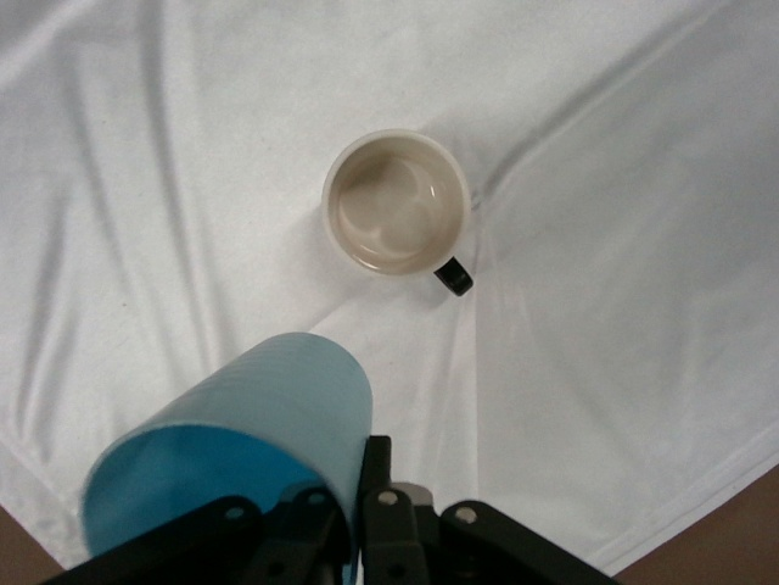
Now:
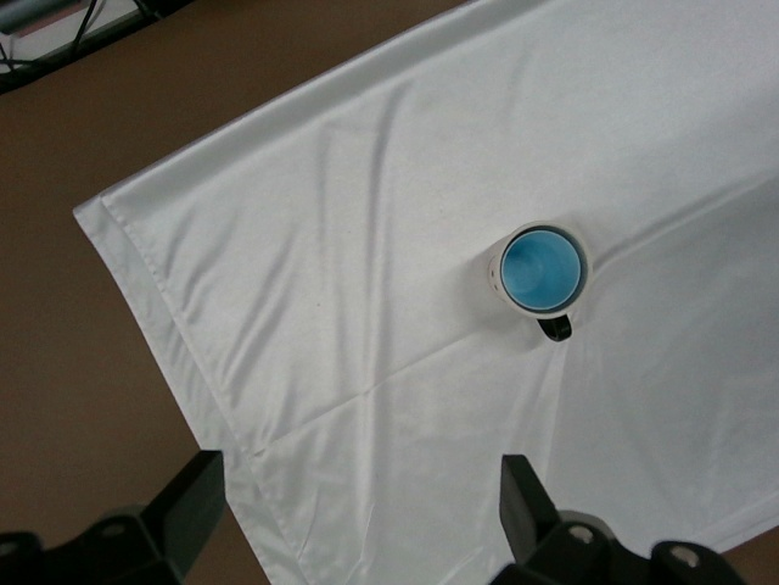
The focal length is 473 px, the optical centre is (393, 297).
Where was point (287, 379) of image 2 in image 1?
[110, 412]
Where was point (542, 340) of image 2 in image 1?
[443, 295]
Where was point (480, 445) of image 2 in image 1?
hidden
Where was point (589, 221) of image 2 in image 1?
[477, 114]
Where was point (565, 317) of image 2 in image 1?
[454, 262]
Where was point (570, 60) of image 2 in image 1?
out of view
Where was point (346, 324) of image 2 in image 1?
[169, 324]
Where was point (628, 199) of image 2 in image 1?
[527, 72]
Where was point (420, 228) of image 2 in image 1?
[239, 170]
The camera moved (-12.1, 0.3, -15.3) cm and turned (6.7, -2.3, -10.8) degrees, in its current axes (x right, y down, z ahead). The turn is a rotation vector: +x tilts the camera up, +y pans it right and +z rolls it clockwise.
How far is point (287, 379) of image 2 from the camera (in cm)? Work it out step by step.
Same point in image 1: (110, 412)
Lens distortion: small
Without the rotation = (110, 412) rotated by (-6.7, 2.3, 10.8) degrees = (106, 414)
Shift in x = 106 - 287 = -181 px
Pixels from centre = 106 - 393 = -287 px
Depth = (focal length × move right - pixels from centre × move ahead) / shift = (473 × (-12.1) - (-287) × (-15.3)) / (-181) = (-5723.3 - 4391.1) / (-181) = -10114.4 / (-181) = 55.9 cm
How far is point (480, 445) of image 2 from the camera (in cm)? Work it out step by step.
Same point in image 1: hidden, so can't triangulate
Estimated depth ≈ 55.0 cm
